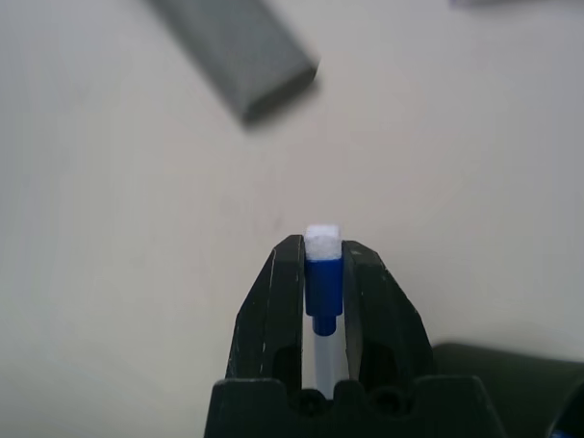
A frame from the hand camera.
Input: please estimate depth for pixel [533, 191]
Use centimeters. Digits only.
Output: 24.8
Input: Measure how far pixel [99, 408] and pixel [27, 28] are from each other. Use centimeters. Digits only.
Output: 21.5
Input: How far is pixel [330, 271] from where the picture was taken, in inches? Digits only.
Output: 4.8
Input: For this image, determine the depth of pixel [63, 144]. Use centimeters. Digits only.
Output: 20.7
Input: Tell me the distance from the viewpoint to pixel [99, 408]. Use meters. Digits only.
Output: 0.197
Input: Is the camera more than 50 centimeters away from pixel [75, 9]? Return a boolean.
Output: False
